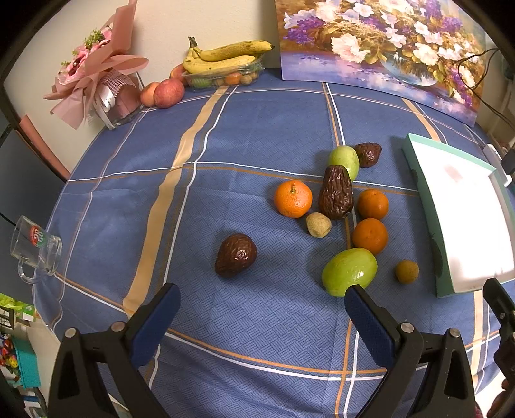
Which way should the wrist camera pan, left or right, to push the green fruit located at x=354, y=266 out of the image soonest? Left.
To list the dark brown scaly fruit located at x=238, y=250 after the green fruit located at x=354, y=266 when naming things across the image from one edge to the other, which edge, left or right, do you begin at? Right.
